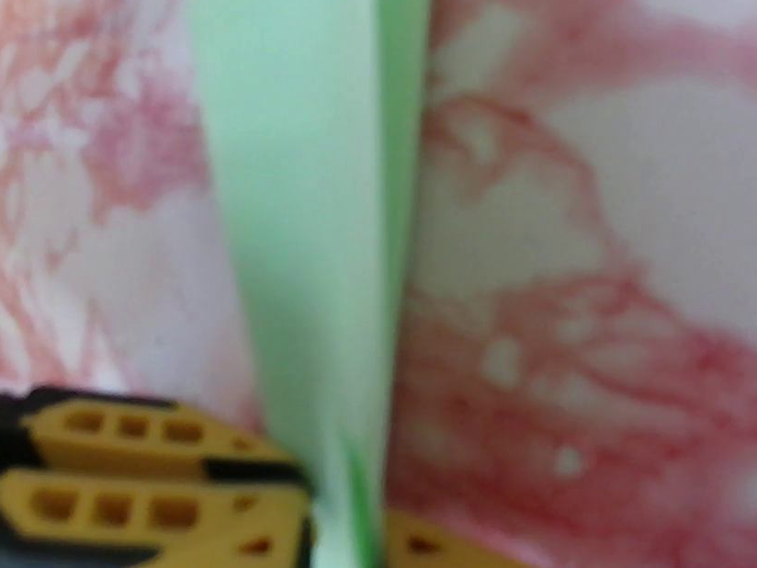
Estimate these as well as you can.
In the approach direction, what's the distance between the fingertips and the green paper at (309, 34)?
around 2.5 in

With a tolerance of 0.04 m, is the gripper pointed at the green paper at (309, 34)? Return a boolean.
false

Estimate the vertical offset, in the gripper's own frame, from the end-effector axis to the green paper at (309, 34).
2.7 in up

